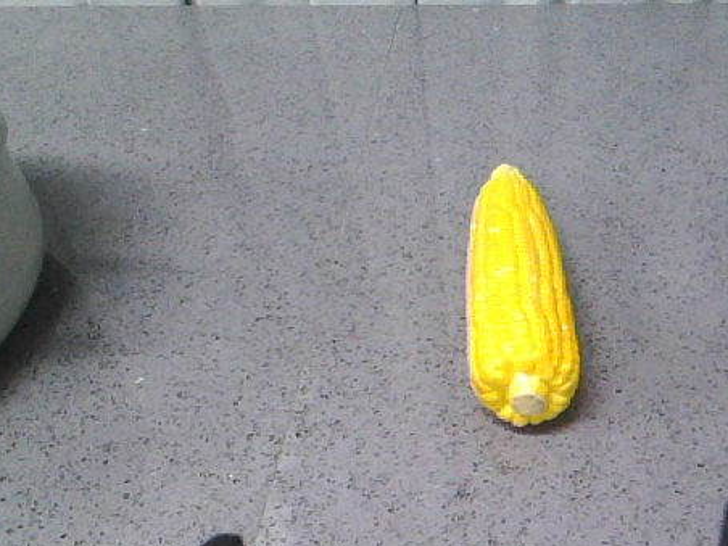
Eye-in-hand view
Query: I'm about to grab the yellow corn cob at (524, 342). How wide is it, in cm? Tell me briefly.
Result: The real-world width of the yellow corn cob at (524, 342) is close to 4.7 cm.
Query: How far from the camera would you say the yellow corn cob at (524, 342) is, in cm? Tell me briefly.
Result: Along the camera's viewing axis, the yellow corn cob at (524, 342) is 33.8 cm out.
